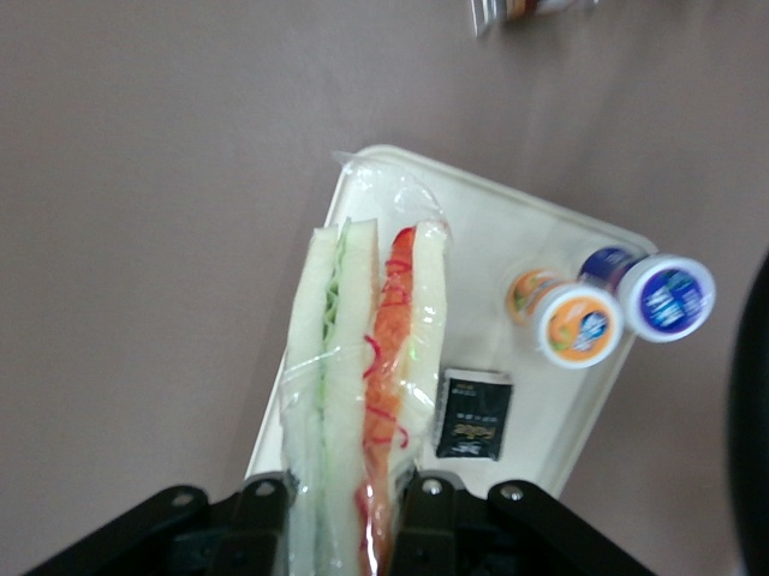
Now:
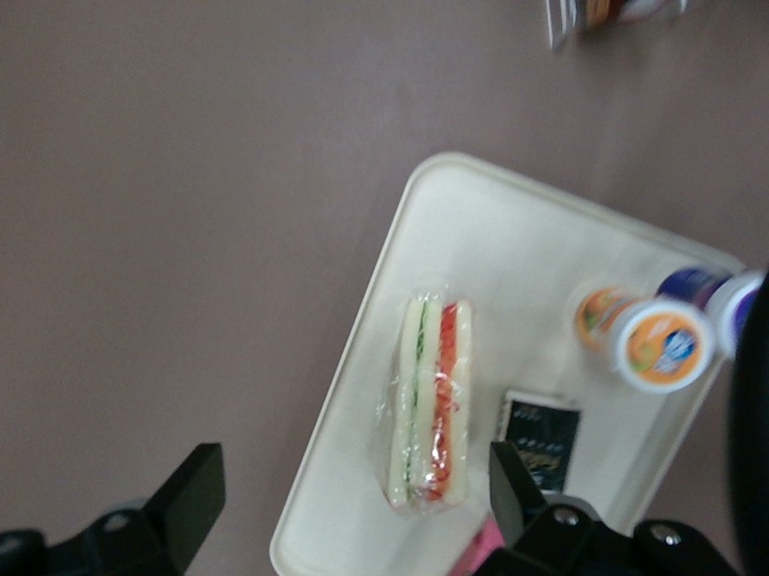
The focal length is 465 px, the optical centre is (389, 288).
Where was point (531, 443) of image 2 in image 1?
[469, 416]
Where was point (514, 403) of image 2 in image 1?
[452, 381]
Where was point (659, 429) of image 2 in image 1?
[584, 395]
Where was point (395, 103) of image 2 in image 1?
[325, 94]
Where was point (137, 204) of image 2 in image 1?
[62, 203]
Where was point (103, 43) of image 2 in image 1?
[2, 29]
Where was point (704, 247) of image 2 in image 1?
[621, 228]
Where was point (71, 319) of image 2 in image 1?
[1, 325]
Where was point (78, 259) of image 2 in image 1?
[2, 263]
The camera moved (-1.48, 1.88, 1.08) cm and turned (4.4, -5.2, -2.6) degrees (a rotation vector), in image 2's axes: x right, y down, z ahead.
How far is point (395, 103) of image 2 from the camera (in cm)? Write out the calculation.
Same point in image 1: (325, 94)
Lens distortion: small
Corrected for the turn = (325, 94) rotated by (-4.4, 5.2, 2.6) degrees = (377, 134)
Shift in y = 134 - 103 = 31 px
Pixels from centre = 134 - 288 = -154 px
Depth = (focal length * move down - pixels from centre * move ahead) / shift = (465 * 1.88 - (-154) * 1.08) / 31 = (874.2 - (-166.32)) / 31 = 1040.52 / 31 = 33.6 cm
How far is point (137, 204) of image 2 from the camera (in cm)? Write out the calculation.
Same point in image 1: (62, 203)
Lens distortion: small
Corrected for the turn = (62, 203) rotated by (-4.4, 5.2, 2.6) degrees = (128, 230)
Shift in y = 230 - 204 = 26 px
Pixels from centre = 230 - 288 = -58 px
Depth = (focal length * move down - pixels from centre * move ahead) / shift = (465 * 1.88 - (-58) * 1.08) / 26 = (874.2 - (-62.64)) / 26 = 936.84 / 26 = 36.0 cm
